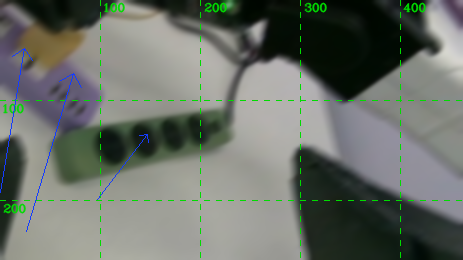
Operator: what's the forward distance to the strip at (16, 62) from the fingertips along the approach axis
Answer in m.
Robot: 0.205 metres
